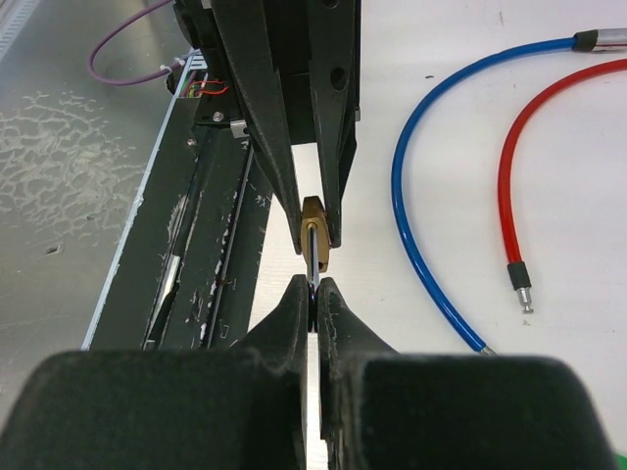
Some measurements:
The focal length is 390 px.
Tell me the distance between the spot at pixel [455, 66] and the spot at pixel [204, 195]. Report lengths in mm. 370 mm
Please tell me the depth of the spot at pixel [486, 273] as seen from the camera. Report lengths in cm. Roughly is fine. 38 cm
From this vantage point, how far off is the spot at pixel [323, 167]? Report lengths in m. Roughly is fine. 0.19 m
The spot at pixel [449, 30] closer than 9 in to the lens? nope
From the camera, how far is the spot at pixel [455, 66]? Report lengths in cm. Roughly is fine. 51 cm
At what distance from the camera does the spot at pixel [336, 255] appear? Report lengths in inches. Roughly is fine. 16 in
